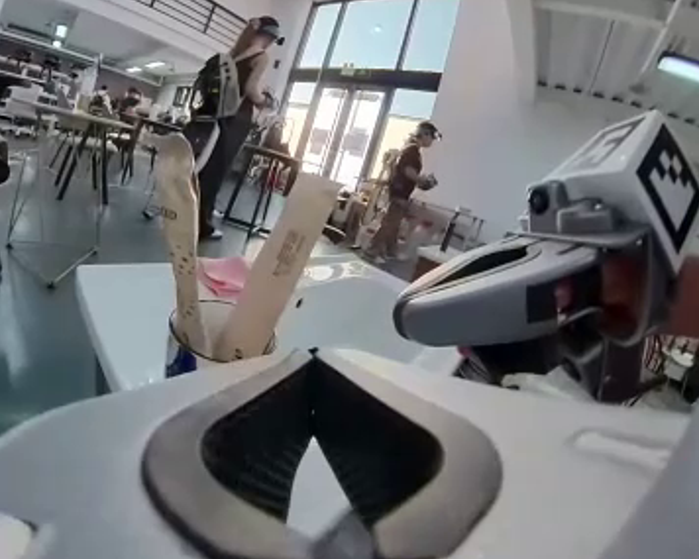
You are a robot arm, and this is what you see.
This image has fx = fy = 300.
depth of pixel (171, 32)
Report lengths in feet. 11.6ft
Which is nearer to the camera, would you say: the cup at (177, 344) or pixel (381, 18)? the cup at (177, 344)
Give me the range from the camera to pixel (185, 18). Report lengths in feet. 11.8ft
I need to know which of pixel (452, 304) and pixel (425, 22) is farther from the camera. pixel (425, 22)
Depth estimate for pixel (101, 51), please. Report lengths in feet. 11.3ft
